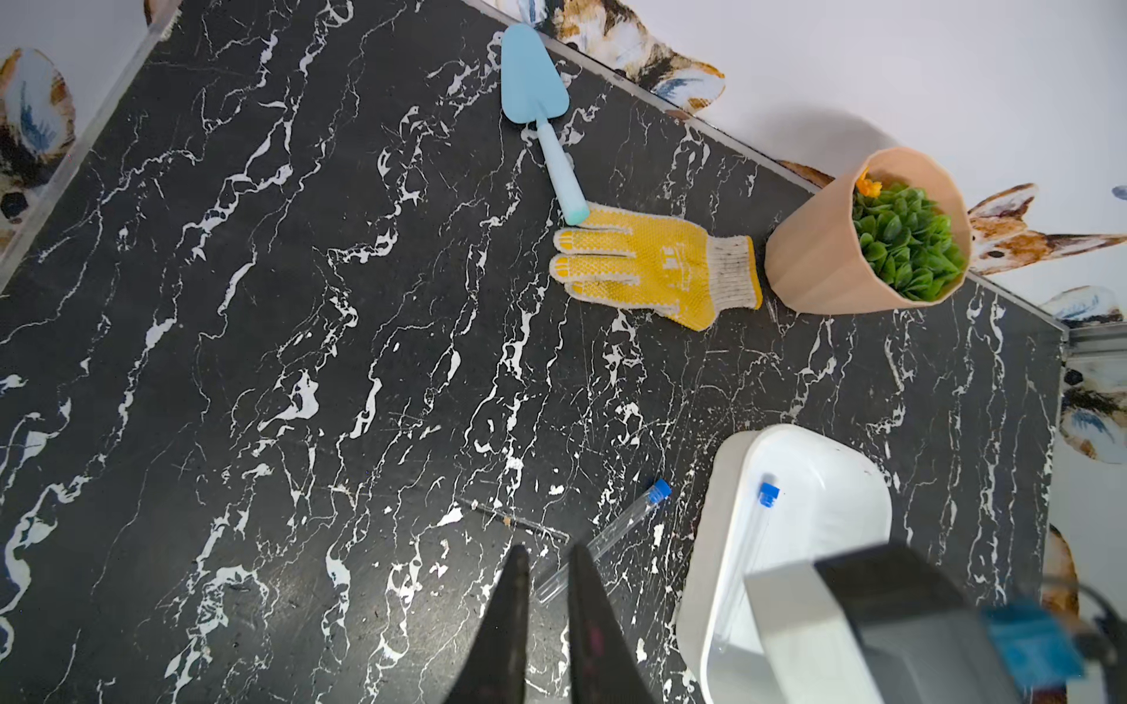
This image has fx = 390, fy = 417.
- the yellow glove measured width (m): 0.10
- the yellow glove estimated length (m): 0.24
- nearest pick (the potted plant, the light-blue trowel): potted plant
- Distance (the yellow glove at column 640, row 260, the light-blue trowel at column 534, row 94) (m): 0.19
